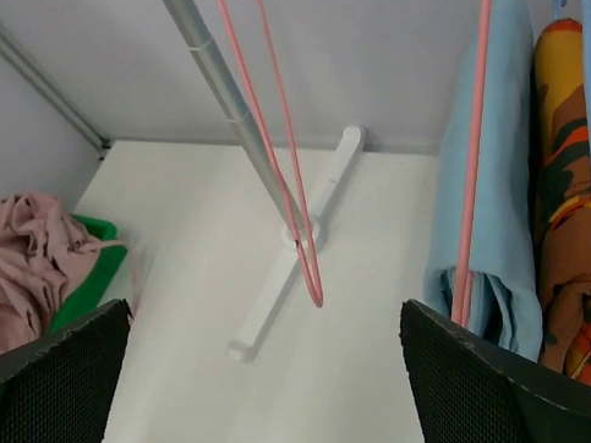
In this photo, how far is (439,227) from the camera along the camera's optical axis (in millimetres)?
283

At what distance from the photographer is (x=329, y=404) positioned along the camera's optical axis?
0.526 metres

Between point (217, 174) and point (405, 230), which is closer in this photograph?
point (405, 230)

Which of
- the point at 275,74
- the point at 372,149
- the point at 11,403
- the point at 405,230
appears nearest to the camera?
the point at 11,403

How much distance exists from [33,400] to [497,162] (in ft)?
0.864

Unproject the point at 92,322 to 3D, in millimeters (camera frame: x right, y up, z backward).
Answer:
(-51, -26, -118)

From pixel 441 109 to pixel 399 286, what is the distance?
23.5cm

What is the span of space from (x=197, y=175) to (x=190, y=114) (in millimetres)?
105

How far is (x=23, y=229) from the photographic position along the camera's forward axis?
28.18 inches

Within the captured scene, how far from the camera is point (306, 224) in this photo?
62.1cm

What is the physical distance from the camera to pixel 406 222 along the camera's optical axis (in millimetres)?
621

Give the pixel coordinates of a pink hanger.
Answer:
(475, 130)

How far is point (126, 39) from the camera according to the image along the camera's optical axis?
2.303ft

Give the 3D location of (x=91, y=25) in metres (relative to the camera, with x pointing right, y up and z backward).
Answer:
(-0.300, 0.288, -0.699)

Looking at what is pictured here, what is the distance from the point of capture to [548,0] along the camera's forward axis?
47.2cm

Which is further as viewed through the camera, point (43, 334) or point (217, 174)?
point (217, 174)

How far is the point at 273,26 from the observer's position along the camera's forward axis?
1.969 ft

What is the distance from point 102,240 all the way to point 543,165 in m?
0.603
